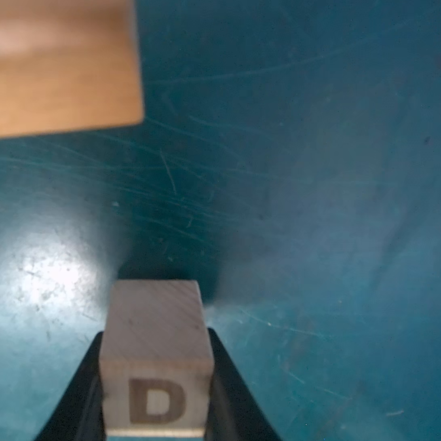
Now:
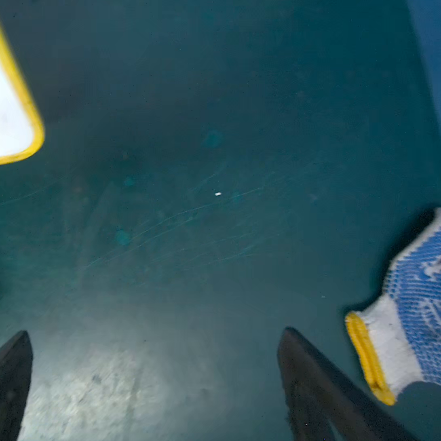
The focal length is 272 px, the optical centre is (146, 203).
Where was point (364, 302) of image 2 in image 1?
out of view
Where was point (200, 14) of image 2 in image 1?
out of view
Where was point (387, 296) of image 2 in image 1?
out of view
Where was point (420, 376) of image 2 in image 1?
out of view
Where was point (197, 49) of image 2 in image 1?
out of view
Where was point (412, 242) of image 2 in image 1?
out of view
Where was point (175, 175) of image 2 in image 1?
out of view
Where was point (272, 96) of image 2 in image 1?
out of view
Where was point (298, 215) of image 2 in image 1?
out of view
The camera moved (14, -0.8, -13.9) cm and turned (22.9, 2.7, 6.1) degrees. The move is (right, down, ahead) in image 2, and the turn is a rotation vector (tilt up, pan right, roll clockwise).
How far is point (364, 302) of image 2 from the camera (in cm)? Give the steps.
In image 1: out of view, so can't triangulate
Depth ≈ 25.0 cm
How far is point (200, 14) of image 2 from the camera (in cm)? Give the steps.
In image 1: out of view, so can't triangulate
Depth ≈ 26.2 cm
